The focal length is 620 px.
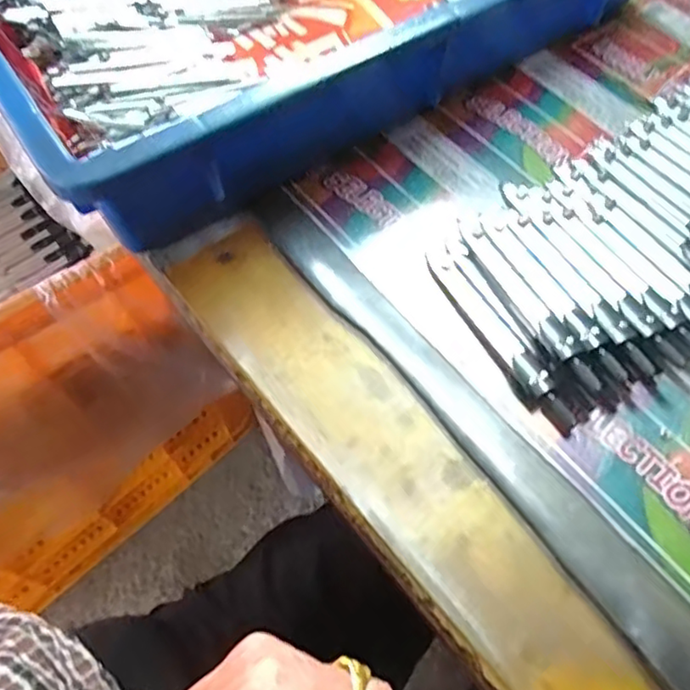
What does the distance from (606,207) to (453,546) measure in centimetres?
19.9

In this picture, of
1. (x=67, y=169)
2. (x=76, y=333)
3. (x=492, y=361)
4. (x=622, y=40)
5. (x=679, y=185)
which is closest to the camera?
(x=67, y=169)

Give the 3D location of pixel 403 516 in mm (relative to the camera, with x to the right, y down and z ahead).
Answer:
(25, 71, 263)

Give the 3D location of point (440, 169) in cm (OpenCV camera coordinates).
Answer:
(5.7, -10.4, 36.0)

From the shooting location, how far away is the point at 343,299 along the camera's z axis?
12.45 inches

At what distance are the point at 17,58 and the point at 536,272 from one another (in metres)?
0.336

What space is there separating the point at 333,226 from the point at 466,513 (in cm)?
16.7

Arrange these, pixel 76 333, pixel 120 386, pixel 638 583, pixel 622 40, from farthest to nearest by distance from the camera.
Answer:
pixel 120 386
pixel 76 333
pixel 622 40
pixel 638 583

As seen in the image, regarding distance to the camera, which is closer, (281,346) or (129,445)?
(281,346)

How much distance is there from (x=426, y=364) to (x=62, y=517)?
50.9 centimetres

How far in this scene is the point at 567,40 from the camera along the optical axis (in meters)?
0.415

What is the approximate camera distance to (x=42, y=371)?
0.533m

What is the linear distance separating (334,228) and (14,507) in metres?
0.458

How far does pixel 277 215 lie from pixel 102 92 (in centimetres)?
12.8

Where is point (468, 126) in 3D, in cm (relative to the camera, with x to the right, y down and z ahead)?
(7.8, -13.8, 38.2)

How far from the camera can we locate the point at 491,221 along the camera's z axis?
33.0 cm

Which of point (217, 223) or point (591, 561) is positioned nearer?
point (591, 561)

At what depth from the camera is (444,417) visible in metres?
0.278

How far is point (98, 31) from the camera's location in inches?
15.01

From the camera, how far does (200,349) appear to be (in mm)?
622

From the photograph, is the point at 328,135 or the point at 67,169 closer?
the point at 67,169

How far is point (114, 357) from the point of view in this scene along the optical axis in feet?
1.887

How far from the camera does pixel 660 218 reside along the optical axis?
0.319m
